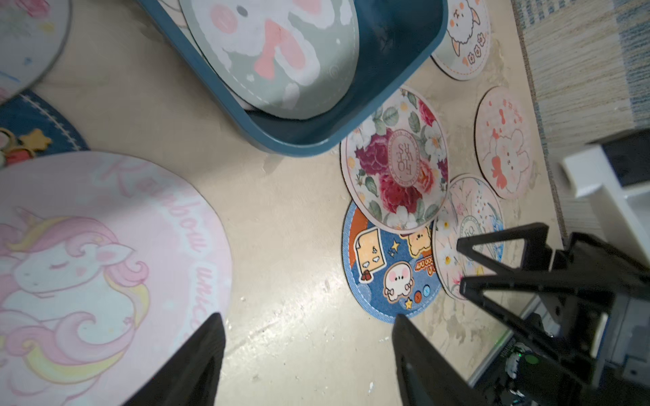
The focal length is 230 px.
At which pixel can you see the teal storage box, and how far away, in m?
[394, 52], 0.253 m

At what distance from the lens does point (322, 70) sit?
0.744 feet

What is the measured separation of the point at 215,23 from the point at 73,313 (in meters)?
0.23

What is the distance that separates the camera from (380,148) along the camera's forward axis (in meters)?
0.27

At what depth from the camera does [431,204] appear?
0.30 m

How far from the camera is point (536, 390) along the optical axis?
1.082 ft

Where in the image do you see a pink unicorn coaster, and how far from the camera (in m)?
(87, 263), 0.158 m

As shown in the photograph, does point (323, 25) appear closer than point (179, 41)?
No

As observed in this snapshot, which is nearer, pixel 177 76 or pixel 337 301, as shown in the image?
pixel 177 76

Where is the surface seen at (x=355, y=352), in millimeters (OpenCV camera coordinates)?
(42, 159, 250)

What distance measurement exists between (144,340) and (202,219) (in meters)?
0.09

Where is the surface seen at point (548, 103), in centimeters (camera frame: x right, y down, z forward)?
(45.2, -17.3, 44.3)

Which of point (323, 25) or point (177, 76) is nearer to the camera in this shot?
point (177, 76)

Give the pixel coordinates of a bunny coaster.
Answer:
(277,52)

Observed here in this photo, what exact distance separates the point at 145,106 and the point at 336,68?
0.573ft

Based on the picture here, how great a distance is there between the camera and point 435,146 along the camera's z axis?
0.31 m

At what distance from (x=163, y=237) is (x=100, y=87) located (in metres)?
0.11

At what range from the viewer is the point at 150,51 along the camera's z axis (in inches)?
7.03

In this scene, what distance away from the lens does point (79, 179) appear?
0.16 meters

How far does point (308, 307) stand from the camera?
0.747 ft
